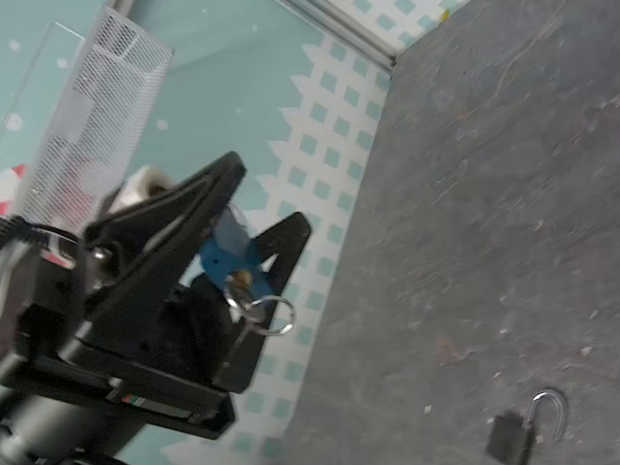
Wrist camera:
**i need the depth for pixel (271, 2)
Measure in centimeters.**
78.8

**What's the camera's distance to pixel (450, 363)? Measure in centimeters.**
39.6

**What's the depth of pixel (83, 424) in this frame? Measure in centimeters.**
18.6

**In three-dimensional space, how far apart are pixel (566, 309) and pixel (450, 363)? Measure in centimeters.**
12.5

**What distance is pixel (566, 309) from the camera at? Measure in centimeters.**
30.5

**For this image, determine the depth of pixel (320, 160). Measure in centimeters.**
80.1

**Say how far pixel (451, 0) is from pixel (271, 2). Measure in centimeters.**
30.7

